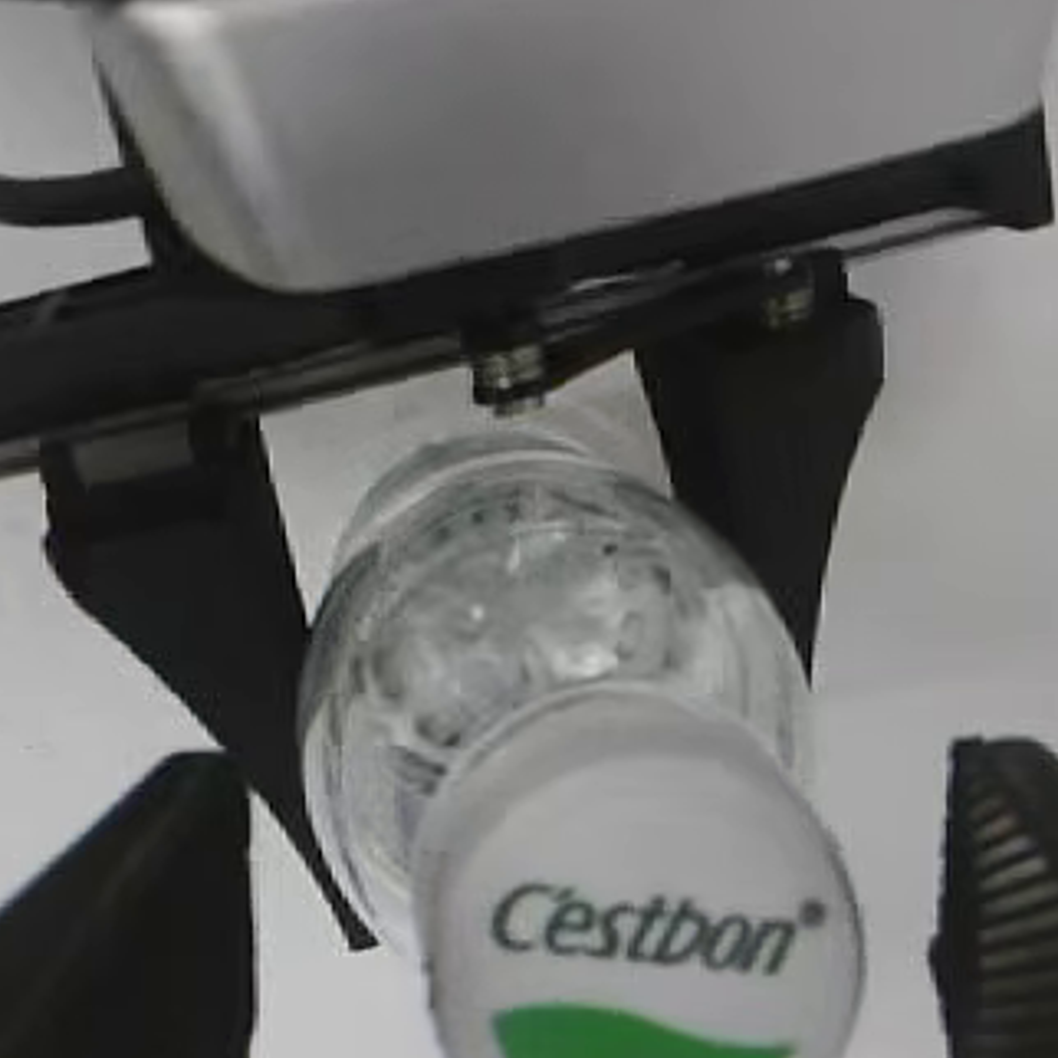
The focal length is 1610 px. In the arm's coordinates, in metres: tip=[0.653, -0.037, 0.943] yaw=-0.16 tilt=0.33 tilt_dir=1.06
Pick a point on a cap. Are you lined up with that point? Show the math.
Cap: pixel (642, 951)
Where the gripper would land: (610, 866)
Gap right in the image ≈ -0.001 m
Gap up in the image ≈ 0.002 m
Image right, in the arm's axes = (cos(yaw), sin(yaw)) = (cos(-0.16), sin(-0.16)) = (0.987, -0.159)
Image up, in the arm's axes = (-sin(yaw), cos(yaw)) = (0.159, 0.987)
Move = gap right × image right + gap up × image up = -0.001 × (0.987, -0.159) + 0.002 × (0.159, 0.987) = (-0.001, 0.002) m
New position = tip + move = (0.653, -0.037) + (-0.001, 0.002) = (0.652, -0.035) m
Distance to move = √((-0.001)² + 0.002²) = 0.002 m
Lined up (within 0.02 m)? 0.002 < 0.02, so yes
